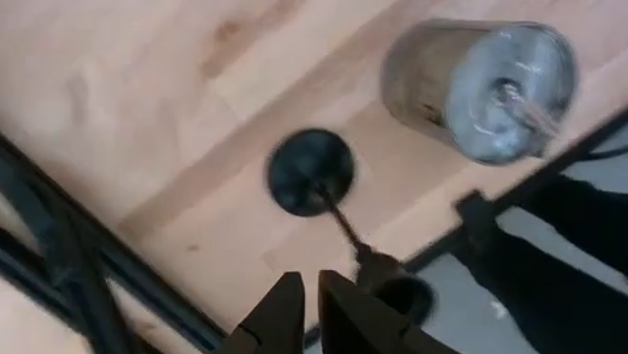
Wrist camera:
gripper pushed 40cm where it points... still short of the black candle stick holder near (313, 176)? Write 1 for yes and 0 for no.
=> 0
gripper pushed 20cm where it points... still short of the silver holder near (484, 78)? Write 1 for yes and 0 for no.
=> 0
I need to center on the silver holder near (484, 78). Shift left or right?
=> right
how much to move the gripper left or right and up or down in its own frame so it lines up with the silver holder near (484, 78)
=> right by 10.1cm, then up by 4.6cm
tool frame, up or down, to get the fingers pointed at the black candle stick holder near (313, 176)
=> down
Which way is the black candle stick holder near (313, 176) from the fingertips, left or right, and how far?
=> right by 2.4cm
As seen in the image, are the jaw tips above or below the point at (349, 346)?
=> above
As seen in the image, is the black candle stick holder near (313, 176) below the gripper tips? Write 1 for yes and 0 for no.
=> 0
